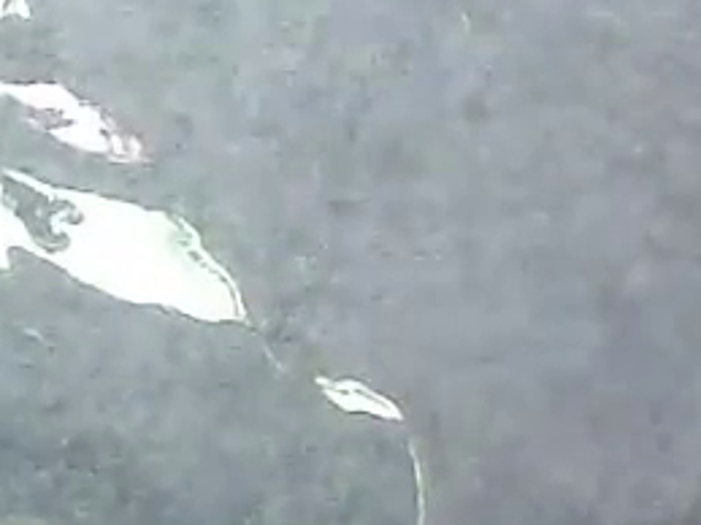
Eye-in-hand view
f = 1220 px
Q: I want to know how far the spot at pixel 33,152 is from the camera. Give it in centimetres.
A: approximately 26.8 cm
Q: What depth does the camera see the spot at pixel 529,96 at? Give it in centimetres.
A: approximately 25.2 cm
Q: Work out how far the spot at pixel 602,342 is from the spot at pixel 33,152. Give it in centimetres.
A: approximately 12.5 cm
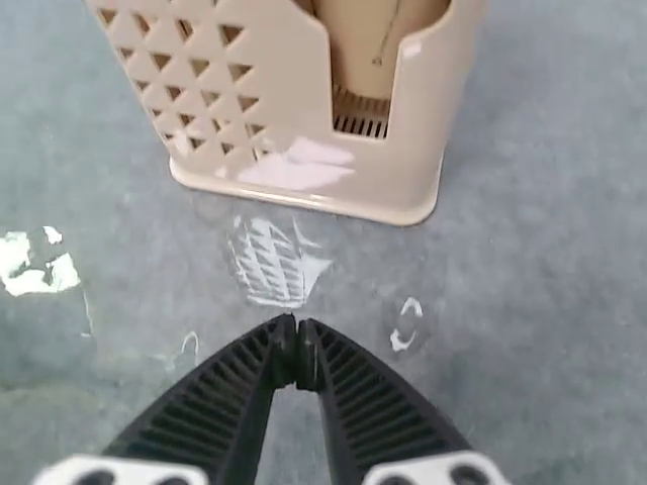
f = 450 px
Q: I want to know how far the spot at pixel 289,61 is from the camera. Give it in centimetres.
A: approximately 15.9 cm
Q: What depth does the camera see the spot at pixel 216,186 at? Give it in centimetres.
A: approximately 24.0 cm
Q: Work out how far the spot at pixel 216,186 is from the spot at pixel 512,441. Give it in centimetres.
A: approximately 18.0 cm
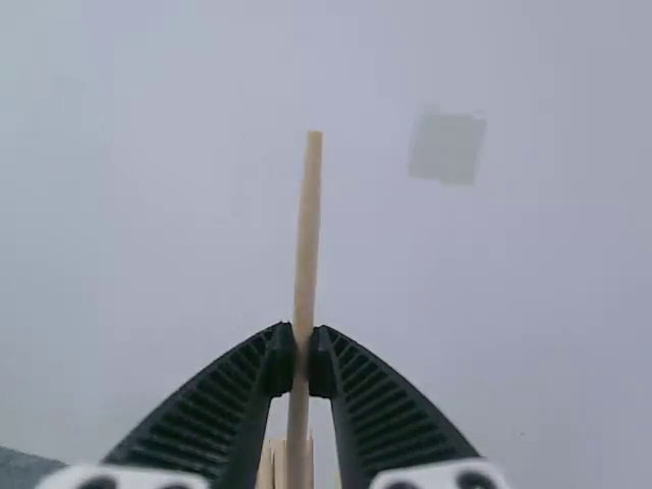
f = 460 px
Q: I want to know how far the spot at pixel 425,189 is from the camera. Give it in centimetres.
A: approximately 40.0 cm
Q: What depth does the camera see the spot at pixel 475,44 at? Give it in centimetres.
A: approximately 39.1 cm
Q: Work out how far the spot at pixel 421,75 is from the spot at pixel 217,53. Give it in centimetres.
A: approximately 18.8 cm
